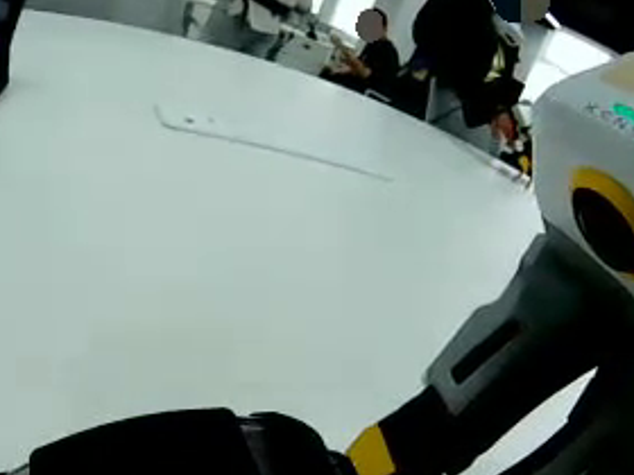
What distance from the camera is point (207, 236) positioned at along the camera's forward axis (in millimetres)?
302

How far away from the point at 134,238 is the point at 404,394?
18.0 centimetres

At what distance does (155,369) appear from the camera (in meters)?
0.190

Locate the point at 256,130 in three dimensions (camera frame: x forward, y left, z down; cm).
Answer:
(55.9, 6.7, -12.8)

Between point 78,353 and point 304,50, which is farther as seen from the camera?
point 304,50

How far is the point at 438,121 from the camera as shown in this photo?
1513 mm

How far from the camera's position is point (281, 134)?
58.9 cm

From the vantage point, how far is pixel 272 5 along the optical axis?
7.784ft

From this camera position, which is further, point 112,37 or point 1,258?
point 112,37

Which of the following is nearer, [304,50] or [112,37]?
[112,37]

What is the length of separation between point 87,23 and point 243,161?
61.4 cm

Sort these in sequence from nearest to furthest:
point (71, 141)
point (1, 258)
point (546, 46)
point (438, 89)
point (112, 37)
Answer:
point (1, 258) → point (71, 141) → point (112, 37) → point (438, 89) → point (546, 46)

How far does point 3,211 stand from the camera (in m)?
0.229

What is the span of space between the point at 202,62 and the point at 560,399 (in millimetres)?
761

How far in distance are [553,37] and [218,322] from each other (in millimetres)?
6974

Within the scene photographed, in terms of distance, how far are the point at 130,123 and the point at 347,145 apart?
13.72 inches

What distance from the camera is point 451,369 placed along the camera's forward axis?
0.149 metres

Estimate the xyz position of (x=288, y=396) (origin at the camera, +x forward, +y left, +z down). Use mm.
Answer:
(215, 11, 74)

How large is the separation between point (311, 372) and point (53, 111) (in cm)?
32.4

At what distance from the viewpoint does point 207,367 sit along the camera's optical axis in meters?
0.206

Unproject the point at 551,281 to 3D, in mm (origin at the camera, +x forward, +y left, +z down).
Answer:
(136, -74, 11)

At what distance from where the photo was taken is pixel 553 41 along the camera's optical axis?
18.411ft

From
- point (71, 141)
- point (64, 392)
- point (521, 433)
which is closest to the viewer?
point (64, 392)
